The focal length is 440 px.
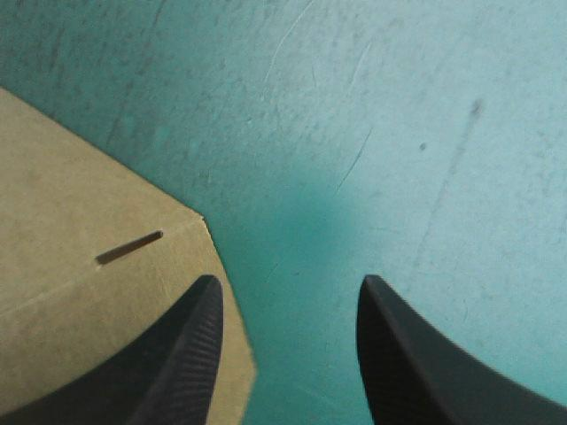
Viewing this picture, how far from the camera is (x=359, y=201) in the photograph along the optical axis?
0.261 metres

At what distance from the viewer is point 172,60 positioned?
0.262 m

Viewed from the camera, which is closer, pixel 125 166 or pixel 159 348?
pixel 159 348

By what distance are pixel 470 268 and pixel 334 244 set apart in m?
0.081

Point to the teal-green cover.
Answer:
[399, 133]

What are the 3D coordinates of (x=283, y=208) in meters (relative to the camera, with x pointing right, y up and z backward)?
(0.000, -0.010, -0.264)

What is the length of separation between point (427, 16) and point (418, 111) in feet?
0.177

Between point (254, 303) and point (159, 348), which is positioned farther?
point (254, 303)

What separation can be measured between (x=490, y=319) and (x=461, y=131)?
11.2cm

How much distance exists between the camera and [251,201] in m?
0.265

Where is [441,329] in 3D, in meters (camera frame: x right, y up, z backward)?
(0.095, -0.082, -0.263)

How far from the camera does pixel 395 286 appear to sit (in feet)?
0.863

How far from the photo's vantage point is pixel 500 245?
258 millimetres

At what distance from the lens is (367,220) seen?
262 mm

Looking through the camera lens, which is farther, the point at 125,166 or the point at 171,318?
the point at 125,166

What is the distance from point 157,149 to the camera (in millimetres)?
266

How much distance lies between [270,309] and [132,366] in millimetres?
197

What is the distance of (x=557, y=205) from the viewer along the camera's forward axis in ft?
0.836
